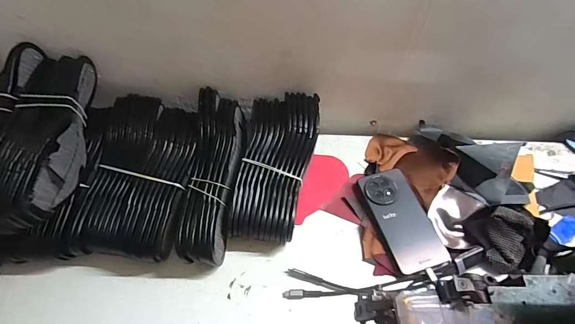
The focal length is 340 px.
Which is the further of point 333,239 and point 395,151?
point 395,151

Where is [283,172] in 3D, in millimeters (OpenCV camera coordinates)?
(-5, 16, 511)

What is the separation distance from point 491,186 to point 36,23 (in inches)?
28.37

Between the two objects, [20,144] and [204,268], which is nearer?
[20,144]

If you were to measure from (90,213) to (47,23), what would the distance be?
277mm

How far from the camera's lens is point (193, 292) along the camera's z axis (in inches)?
18.45

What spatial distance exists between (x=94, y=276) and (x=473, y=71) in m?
0.65

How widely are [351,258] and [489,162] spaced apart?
27.0 cm

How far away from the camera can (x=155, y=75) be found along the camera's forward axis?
57.5 cm

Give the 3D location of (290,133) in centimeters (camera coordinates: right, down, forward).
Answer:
(0.5, -4.4, 52.2)

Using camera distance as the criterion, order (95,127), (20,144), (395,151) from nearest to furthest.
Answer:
(20,144) < (95,127) < (395,151)

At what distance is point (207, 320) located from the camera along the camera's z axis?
0.45m

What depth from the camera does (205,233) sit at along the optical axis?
0.45 m

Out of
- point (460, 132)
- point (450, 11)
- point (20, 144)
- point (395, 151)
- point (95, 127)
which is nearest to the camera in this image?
point (20, 144)

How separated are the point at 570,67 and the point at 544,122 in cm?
13.2

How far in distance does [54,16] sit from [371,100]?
50.7cm

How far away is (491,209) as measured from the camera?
51.4 centimetres

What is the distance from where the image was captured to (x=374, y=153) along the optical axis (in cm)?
60.4

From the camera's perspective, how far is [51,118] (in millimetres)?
422

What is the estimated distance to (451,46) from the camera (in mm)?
509

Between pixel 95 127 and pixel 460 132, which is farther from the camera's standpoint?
pixel 460 132

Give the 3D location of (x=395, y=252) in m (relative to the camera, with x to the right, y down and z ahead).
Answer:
(0.156, 0.130, 0.489)

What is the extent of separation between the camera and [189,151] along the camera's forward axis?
50.1 centimetres
